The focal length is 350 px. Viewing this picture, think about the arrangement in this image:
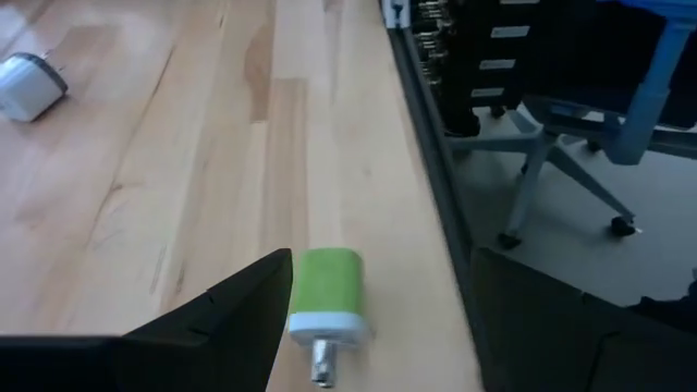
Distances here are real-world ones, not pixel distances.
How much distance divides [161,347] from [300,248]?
0.449ft

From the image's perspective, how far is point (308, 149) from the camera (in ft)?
0.729

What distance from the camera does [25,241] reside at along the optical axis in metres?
0.182

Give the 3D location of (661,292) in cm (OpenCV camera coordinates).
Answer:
(95.0, 28.5, 107.0)

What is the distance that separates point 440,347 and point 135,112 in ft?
0.794

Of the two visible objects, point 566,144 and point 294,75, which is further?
point 566,144

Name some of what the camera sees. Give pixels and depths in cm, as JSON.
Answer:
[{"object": "black frame rail", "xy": [429, 163], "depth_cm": 21.5}]

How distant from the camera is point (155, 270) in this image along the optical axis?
173 millimetres

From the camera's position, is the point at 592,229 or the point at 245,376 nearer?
the point at 245,376

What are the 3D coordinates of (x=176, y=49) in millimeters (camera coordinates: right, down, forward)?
(-143, -123, 287)

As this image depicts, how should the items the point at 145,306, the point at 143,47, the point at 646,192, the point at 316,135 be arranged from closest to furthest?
the point at 145,306 → the point at 316,135 → the point at 143,47 → the point at 646,192

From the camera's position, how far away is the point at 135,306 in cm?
16.3

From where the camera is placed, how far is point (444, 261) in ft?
0.582

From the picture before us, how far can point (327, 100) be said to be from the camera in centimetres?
25.0

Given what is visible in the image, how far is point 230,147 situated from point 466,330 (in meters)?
0.171

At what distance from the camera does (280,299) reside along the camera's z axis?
3.63 inches

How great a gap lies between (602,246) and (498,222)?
0.341 metres

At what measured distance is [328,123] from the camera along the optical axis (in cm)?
23.6
